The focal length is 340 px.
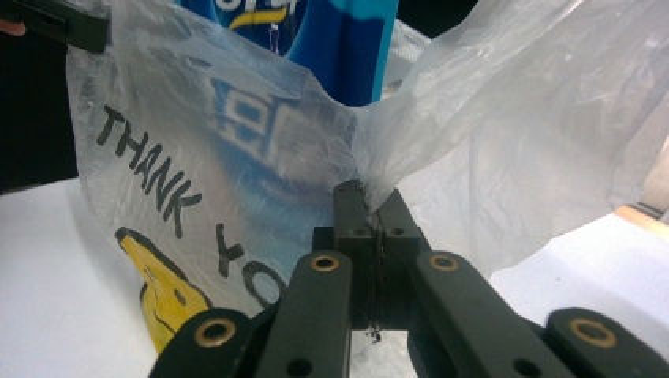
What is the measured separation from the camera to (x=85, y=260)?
277mm

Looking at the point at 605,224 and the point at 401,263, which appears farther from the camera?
the point at 605,224

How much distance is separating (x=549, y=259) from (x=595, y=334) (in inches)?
11.30

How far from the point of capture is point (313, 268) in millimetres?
71

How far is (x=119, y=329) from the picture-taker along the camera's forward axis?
0.764 ft

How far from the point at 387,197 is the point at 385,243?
0.078 ft

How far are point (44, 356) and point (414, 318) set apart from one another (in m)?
0.26

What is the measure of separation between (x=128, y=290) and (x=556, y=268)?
0.35 meters

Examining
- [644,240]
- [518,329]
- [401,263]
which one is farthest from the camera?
[644,240]

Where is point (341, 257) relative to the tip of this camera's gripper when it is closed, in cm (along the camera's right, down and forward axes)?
(-0.7, 0.7, -3.7)

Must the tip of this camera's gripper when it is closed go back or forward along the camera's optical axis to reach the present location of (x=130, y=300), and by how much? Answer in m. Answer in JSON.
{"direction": "forward", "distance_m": 0.138}

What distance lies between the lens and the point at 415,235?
3.18 inches

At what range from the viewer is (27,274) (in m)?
0.26

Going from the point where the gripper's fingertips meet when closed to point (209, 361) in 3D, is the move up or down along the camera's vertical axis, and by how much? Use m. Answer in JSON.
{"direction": "down", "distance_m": 0.017}

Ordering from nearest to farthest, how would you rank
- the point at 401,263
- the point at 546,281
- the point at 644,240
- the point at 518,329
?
the point at 518,329 → the point at 401,263 → the point at 546,281 → the point at 644,240

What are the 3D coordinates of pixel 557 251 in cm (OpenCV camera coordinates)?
(20.2, 5.5, 30.5)

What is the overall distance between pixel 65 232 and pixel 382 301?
331 mm

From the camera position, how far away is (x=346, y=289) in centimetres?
6.5

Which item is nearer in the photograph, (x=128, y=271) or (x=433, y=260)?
(x=433, y=260)

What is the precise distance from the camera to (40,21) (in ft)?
0.70

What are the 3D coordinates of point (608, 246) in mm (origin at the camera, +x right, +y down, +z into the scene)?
(253, 52, 312)

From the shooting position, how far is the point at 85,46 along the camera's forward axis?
0.22m

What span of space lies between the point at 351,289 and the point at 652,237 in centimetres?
39.7

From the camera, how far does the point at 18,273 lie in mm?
265

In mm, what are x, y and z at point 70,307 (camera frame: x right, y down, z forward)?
(-189, 85, 244)

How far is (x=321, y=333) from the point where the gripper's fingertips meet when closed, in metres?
0.06

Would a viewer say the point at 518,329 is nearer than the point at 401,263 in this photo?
Yes
